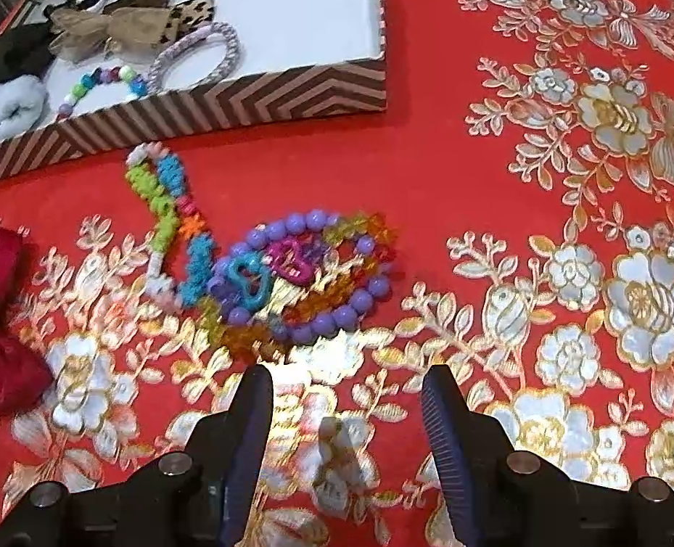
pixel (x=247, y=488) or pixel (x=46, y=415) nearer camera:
pixel (x=247, y=488)
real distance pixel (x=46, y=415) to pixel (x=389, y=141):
218mm
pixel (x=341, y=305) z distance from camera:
176mm
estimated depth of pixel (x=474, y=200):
191mm
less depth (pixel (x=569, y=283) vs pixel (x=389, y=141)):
pixel (x=569, y=283)
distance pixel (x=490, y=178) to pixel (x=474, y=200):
15mm
